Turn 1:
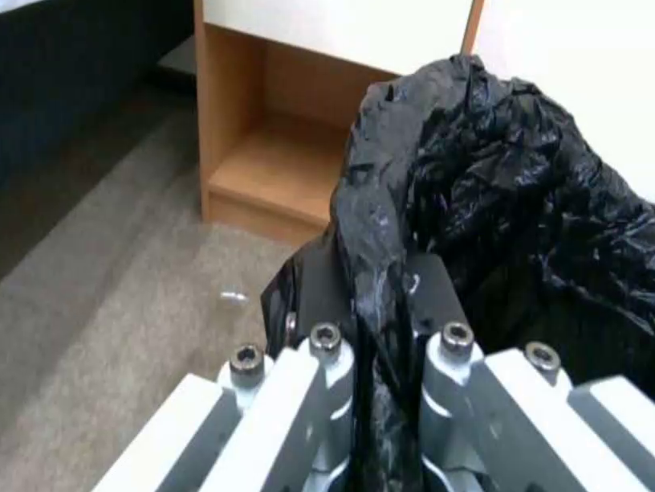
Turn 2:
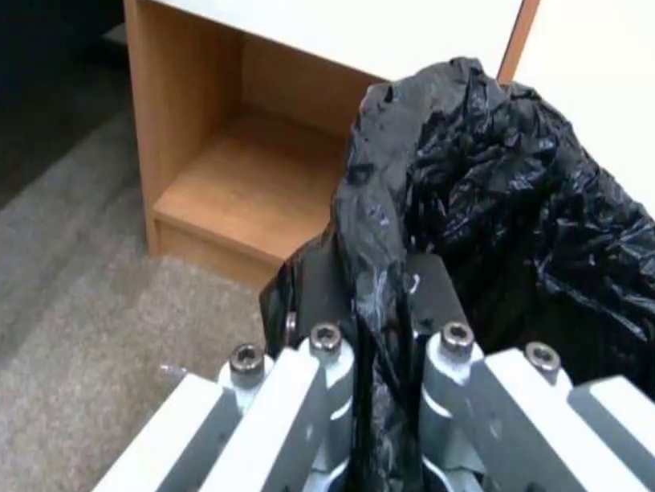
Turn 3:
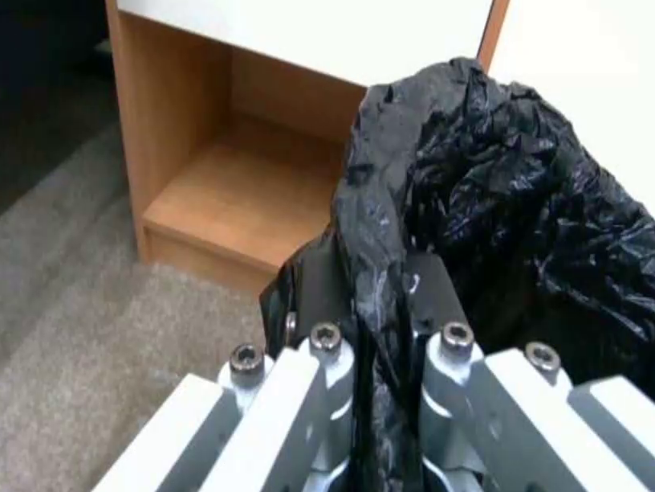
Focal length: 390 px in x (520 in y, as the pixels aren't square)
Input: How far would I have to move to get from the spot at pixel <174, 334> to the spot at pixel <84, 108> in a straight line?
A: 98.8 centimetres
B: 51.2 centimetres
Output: B
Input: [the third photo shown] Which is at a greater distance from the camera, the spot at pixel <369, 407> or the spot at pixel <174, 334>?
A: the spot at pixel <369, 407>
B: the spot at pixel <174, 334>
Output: B
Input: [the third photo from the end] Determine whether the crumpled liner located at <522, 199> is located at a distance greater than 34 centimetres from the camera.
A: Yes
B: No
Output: B
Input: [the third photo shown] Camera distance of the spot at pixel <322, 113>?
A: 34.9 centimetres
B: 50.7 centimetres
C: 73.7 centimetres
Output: C
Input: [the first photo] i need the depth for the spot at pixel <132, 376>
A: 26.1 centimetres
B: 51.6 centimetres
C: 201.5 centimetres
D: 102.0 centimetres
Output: B
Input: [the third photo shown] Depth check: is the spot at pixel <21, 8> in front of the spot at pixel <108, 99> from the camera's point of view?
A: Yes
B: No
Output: A
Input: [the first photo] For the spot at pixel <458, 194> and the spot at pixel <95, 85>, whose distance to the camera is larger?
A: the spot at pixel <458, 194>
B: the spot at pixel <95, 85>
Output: B
